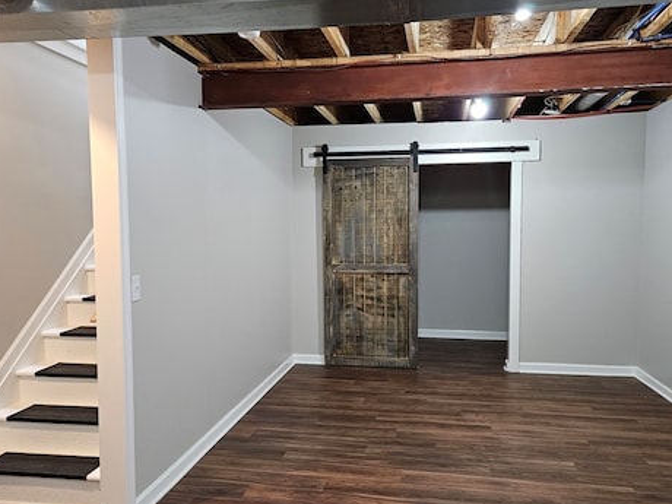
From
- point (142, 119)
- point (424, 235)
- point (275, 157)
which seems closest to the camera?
point (142, 119)

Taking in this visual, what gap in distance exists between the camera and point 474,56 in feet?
10.4

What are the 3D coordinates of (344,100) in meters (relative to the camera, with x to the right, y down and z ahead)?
(0.05, -0.97, 3.37)

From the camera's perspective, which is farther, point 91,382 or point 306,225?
point 306,225

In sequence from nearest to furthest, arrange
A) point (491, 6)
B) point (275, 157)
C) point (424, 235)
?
point (491, 6), point (275, 157), point (424, 235)

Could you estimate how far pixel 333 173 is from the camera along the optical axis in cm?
522

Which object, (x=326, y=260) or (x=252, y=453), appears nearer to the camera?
(x=252, y=453)

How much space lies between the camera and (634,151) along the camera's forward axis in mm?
4762

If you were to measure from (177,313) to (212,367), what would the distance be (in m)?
0.62

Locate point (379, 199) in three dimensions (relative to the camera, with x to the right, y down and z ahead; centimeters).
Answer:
(42, -51, 515)

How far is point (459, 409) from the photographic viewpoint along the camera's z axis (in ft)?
13.2

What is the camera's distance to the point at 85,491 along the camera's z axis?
8.52 feet

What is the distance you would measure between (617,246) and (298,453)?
3487 millimetres

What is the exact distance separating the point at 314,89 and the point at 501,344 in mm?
4188

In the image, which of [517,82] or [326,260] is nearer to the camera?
[517,82]

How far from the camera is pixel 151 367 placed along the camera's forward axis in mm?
2668

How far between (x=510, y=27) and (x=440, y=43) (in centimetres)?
42

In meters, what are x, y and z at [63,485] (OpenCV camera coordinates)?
(-1.38, 1.19, 2.61)

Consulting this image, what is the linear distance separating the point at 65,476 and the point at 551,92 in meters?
3.42

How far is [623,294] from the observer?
4.84 m

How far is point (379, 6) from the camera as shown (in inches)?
70.0

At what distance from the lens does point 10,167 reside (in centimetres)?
314

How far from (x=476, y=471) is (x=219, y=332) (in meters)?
1.84
